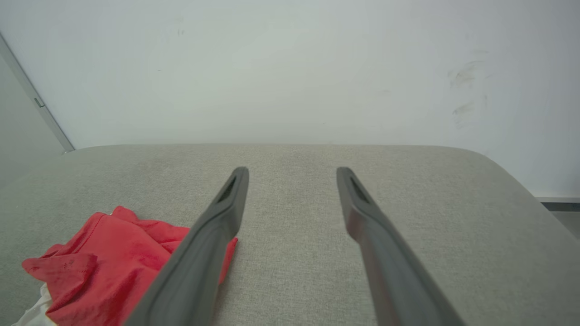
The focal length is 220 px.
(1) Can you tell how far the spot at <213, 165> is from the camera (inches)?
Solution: The camera is 17.8 inches from the spot at <213, 165>.
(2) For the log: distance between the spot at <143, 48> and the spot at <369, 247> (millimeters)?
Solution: Straight line: 802 millimeters.
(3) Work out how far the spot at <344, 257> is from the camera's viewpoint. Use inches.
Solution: Somewhere near 10.3 inches.
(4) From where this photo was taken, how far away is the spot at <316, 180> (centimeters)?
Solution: 38.3 centimeters from the camera.
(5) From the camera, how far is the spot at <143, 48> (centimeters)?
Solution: Its depth is about 62.9 centimeters.
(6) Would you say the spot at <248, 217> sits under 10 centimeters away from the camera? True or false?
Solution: False
